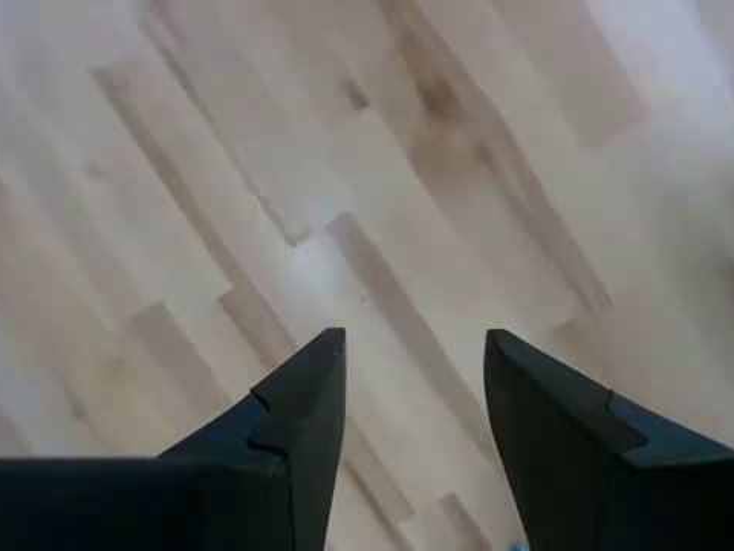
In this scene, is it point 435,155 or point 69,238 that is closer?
point 435,155

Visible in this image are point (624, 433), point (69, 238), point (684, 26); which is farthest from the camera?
point (69, 238)

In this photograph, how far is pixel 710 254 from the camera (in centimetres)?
28.4

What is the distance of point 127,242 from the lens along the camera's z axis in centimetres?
31.2

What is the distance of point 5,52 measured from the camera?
0.305 metres

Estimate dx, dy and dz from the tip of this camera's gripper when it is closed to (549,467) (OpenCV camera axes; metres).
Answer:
(0.015, 0.012, -0.032)

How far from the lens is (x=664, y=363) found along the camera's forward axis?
29.3 cm

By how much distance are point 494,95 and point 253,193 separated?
15.4 cm

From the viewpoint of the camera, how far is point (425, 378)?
306 millimetres

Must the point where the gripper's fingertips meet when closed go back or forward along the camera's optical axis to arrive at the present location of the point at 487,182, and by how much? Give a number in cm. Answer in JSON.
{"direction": "forward", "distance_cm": 18.1}

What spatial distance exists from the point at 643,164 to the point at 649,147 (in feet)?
0.033

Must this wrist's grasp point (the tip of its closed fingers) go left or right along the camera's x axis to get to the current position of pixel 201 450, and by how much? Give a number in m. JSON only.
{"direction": "left", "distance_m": 0.033}

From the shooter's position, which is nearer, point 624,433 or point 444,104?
point 624,433

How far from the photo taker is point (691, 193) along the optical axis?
28.1 centimetres

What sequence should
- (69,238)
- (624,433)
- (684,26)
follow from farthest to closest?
(69,238)
(684,26)
(624,433)

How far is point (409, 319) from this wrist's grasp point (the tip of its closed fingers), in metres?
0.195

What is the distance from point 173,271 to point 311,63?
15.2cm

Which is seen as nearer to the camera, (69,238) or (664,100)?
(664,100)

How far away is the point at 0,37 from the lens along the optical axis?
0.304m

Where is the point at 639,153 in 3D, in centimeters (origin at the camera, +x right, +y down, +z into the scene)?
(15.8, -7.0, 28.1)

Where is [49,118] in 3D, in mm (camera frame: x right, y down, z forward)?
(-195, -96, 307)

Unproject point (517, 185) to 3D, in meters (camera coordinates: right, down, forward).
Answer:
(0.089, -0.053, 0.289)

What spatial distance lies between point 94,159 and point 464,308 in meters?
0.244

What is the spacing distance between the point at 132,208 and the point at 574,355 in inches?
11.23

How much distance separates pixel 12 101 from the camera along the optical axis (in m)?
0.308

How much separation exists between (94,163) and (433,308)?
8.93 inches

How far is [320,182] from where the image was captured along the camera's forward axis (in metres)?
0.298
